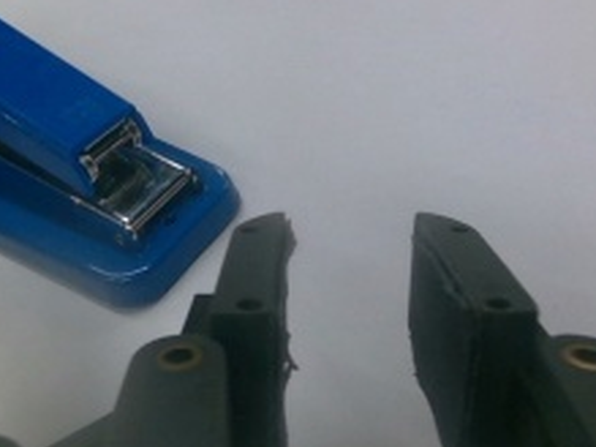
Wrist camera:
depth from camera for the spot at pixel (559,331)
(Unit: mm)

Looks like 139 millimeters.

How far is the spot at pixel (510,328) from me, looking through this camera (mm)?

Looks like 70 millimeters.

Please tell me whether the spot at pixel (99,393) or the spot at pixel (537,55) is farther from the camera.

Probably the spot at pixel (537,55).

